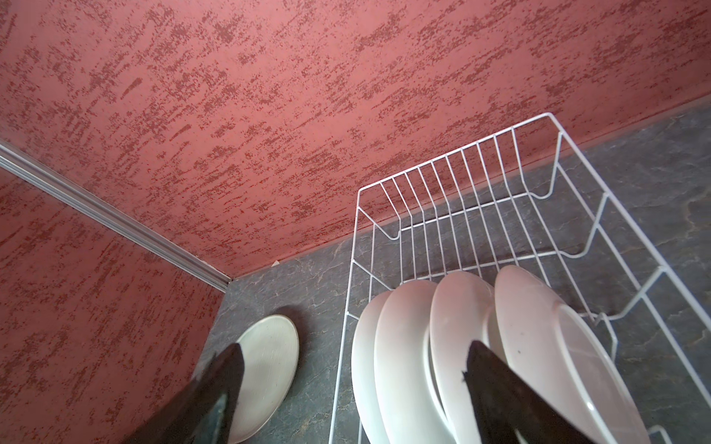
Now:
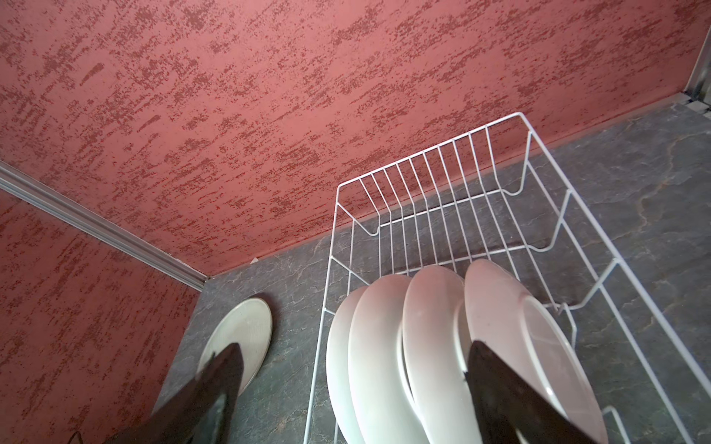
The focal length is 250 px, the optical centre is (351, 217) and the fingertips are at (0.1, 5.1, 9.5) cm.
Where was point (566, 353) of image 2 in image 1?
[605, 366]
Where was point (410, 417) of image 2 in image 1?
[437, 424]
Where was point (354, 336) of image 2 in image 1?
[379, 340]
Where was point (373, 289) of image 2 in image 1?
[397, 295]
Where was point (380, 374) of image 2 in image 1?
[406, 379]
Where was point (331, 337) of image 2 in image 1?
[356, 340]
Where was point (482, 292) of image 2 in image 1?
[513, 300]
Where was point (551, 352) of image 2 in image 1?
[590, 364]
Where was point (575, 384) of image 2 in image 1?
[617, 400]
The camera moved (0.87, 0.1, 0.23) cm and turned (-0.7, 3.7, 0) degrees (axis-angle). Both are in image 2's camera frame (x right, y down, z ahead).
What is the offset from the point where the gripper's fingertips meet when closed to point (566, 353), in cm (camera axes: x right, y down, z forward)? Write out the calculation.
Same point in image 1: (605, 366)
Lens distortion: small
Without the rotation = (605, 366) rotated by (0.7, -3.7, 0) degrees = (573, 353)
Parallax in x = 573 - 566 = 7 px, too small to triangulate
Depth by eye ≈ 24.2 cm
Right of the camera ≈ 20.9 cm
Down from the camera ≈ 12.3 cm
Offset = (right, down, depth) - fingertips = (20.9, 12.3, 24.2) - (0.1, 5.1, 9.5) = (20.8, 7.2, 14.7) cm
Would the fingertips close on that exact spot? no
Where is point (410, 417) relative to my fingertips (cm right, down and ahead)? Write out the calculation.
Same point in image 1: (437, 424)
Lens distortion: small
Without the rotation = (437, 424) rotated by (0.7, -3.7, 0) degrees = (419, 415)
Parallax in x = 419 - 410 = 9 px, too small to triangulate
Depth by eye ≈ 21.3 cm
Right of the camera ≈ 5.0 cm
Down from the camera ≈ 15.9 cm
Offset = (right, down, depth) - fingertips = (5.0, 15.9, 21.3) - (0.1, 5.1, 9.5) = (4.9, 10.8, 11.8) cm
Would the fingertips close on that exact spot? no
